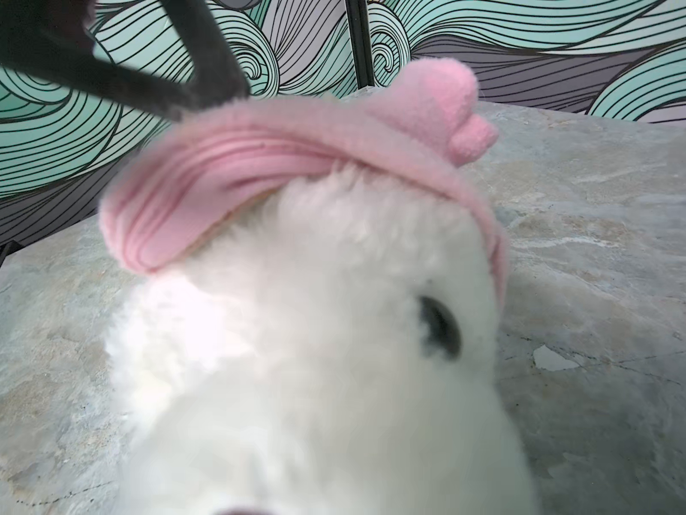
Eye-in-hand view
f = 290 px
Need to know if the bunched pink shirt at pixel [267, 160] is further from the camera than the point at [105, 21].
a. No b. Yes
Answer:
a. No
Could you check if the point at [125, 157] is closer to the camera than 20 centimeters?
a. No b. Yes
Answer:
a. No
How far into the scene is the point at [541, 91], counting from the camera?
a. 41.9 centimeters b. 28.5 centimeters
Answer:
a. 41.9 centimeters
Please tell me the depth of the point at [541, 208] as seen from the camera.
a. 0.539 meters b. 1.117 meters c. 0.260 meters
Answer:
c. 0.260 meters
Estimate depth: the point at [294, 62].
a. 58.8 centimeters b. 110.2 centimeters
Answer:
a. 58.8 centimeters
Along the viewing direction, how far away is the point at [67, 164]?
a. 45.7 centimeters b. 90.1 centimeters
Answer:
a. 45.7 centimeters
